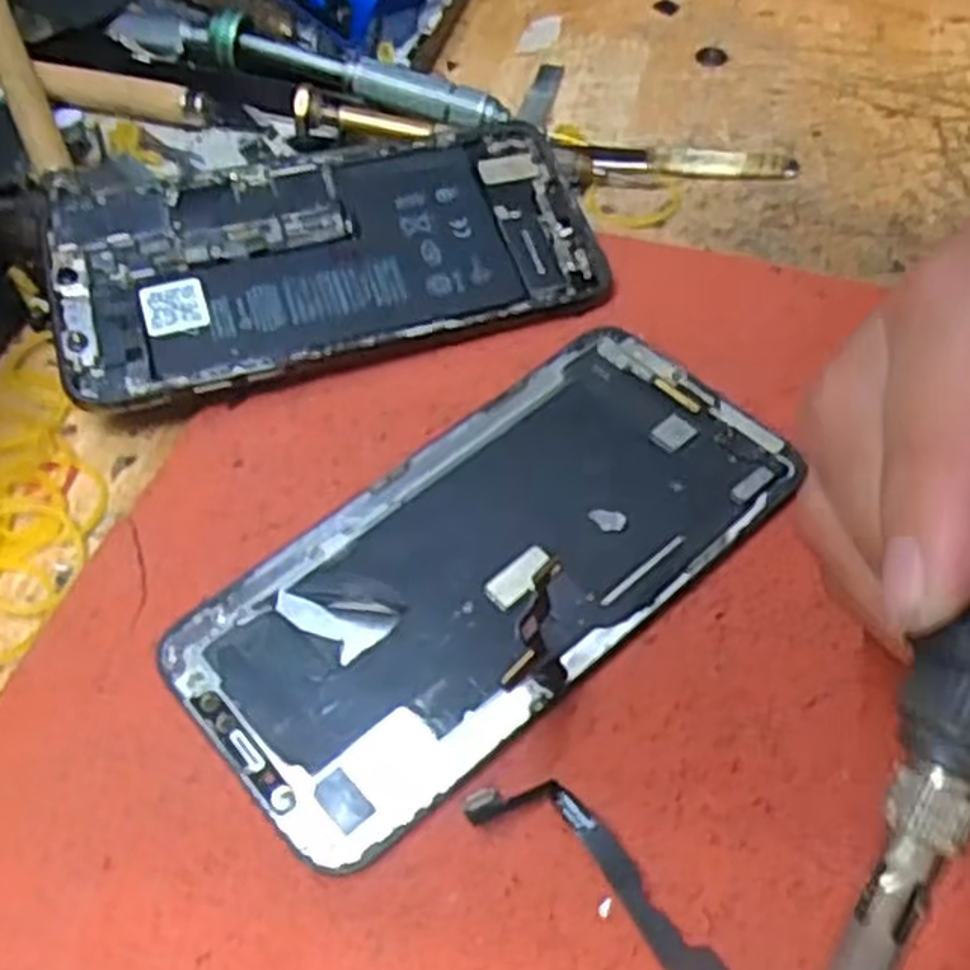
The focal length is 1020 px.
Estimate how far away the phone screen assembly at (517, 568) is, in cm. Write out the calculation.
Opposite edges: (236, 775), (700, 378)
Physical span ≈ 13.4 cm
Apparent span = √((700 − 236)² + (775 − 378)²) = 611 px
Distance from the camera = focal length × physical span / apparent span = 1020 × 13.4 / 611 = 22.4 cm
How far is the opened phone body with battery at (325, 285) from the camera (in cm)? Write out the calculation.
Opposite edges: (49, 303), (594, 232)
Physical span ≈ 14.6 cm
Apparent span = √((594 − 49)² + (303 − 232)²) = 550 px
Distance from the camera = focal length × physical span / apparent span = 1020 × 14.6 / 550 = 27.1 cm
